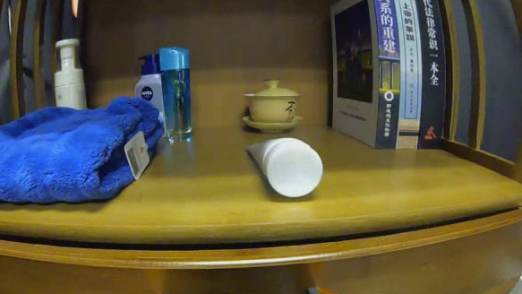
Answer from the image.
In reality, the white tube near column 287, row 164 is four centimetres wide.
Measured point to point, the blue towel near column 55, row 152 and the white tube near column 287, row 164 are fifteen centimetres apart.
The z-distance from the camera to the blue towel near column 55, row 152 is seventeen centimetres.
